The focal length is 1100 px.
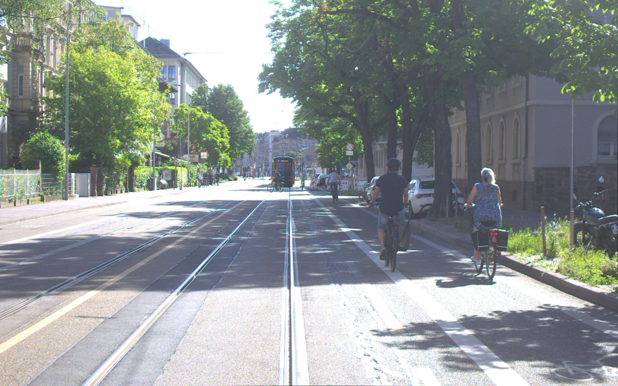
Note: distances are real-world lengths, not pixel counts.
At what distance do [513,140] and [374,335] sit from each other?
124ft

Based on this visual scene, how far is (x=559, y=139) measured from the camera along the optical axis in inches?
1600

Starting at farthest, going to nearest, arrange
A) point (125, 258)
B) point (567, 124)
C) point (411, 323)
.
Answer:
point (567, 124)
point (125, 258)
point (411, 323)

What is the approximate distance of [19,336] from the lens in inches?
400

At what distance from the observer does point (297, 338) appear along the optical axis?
10507 millimetres

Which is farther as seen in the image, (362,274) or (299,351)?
(362,274)

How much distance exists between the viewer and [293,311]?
12405 mm

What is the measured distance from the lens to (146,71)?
68.2 metres

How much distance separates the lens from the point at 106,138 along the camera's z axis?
65232 millimetres

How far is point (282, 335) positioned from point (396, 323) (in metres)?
1.44

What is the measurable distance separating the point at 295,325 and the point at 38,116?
2332 inches

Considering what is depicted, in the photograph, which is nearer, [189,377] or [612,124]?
[189,377]

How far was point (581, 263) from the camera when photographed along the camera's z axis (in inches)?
660

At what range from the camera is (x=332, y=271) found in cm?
1746

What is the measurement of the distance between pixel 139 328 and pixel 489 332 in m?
3.47

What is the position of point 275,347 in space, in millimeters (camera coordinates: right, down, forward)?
(-277, 1395, 9782)

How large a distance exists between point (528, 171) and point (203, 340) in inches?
1377

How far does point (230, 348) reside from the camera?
9665mm

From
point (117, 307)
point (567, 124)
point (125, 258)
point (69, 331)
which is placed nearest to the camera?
point (69, 331)

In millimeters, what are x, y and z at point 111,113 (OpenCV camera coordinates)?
(-11616, -4470, 65555)

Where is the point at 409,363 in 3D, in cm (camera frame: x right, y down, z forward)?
(85, 143, 907)

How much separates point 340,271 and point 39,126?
50.1 metres

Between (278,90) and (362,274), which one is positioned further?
(278,90)
